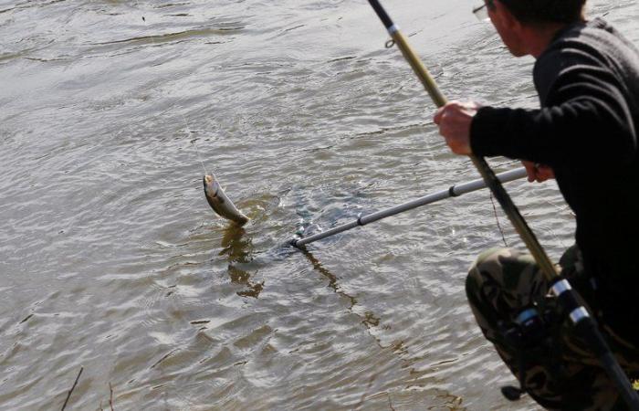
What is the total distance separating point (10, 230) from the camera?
747 cm

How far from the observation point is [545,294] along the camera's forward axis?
2.88 m

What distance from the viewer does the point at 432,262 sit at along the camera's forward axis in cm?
551

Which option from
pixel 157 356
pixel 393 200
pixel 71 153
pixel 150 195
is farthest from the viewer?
pixel 71 153

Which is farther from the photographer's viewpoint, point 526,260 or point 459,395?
point 459,395

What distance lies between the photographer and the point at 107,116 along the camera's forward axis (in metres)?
9.98

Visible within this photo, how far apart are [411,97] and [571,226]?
3305 millimetres

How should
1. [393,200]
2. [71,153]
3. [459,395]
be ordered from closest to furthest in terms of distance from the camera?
[459,395], [393,200], [71,153]

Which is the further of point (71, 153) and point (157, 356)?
point (71, 153)

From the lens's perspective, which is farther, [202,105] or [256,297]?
[202,105]

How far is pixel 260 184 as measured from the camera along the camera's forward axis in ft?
24.1

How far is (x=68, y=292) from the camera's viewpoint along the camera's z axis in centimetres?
623

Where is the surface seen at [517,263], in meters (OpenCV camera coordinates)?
(0.66, 0.19, 3.02)

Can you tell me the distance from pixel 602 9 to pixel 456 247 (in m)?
4.58

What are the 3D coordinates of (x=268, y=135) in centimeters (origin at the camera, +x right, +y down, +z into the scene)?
(-47, -65, 837)

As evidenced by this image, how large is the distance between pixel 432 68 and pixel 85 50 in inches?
234

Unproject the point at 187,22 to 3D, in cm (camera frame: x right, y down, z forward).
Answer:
(-190, -264, 1308)

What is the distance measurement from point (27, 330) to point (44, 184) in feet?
9.24

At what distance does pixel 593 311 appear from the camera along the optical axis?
2.77m

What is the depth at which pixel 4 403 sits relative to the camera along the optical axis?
16.6 ft

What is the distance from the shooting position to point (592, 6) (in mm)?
9281

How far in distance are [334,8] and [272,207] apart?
5865 mm

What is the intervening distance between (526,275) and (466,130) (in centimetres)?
62
